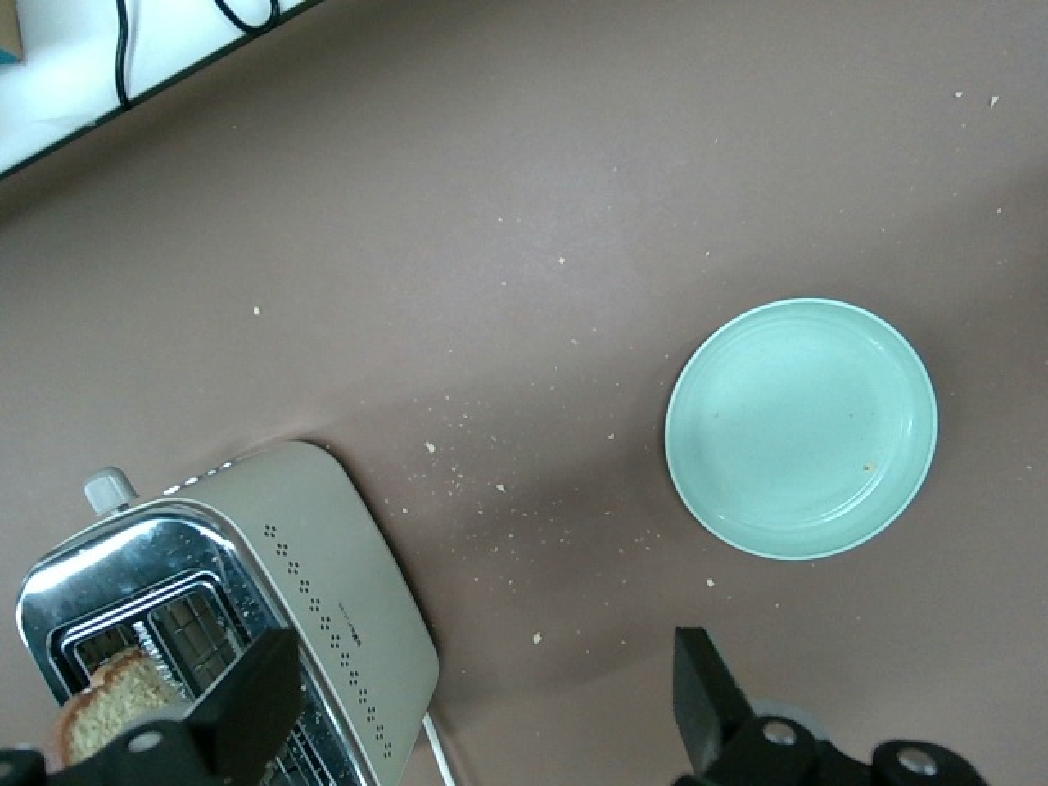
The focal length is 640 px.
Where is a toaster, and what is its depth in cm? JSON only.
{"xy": [267, 541], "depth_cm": 37.0}
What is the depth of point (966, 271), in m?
0.463
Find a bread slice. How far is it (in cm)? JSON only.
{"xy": [128, 688], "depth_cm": 35.6}
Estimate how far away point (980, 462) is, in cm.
48.4
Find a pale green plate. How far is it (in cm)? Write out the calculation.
Pixel: (803, 421)
Edge pixels: (667, 429), (935, 429)
Size in the image = 935 − 667 = 268 px
Physical size ≈ 19.8 cm
Distance from the camera = focal length × physical size / size in the image = 640 × 19.8 / 268 = 47.3 cm
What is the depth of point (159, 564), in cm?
34.4
